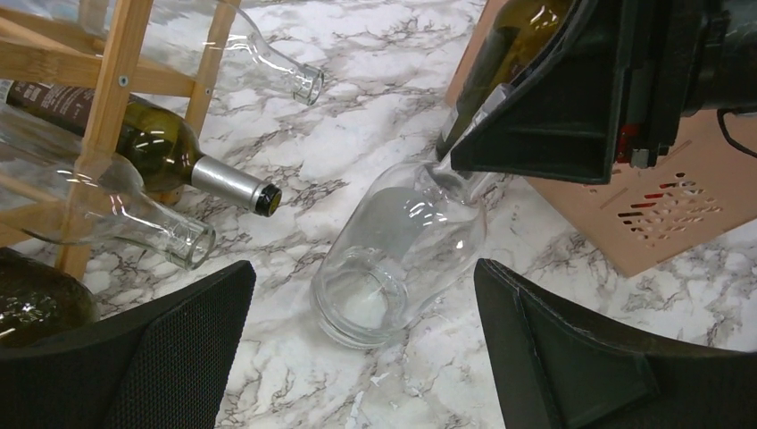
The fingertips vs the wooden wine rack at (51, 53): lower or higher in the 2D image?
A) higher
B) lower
B) lower
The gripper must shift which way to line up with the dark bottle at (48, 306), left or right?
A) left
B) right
A) left
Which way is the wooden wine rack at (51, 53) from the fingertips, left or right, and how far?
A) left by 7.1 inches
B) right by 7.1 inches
A) left by 7.1 inches
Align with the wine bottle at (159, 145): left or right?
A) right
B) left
B) left
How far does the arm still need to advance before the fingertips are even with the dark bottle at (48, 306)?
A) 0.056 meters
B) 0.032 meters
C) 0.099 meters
B) 0.032 meters
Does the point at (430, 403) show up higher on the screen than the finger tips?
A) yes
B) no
B) no
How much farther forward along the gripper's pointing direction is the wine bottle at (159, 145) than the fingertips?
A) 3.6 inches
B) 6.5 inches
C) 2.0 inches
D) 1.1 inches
B) 6.5 inches
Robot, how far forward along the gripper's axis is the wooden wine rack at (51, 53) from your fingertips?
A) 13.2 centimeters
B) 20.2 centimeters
A) 13.2 centimeters
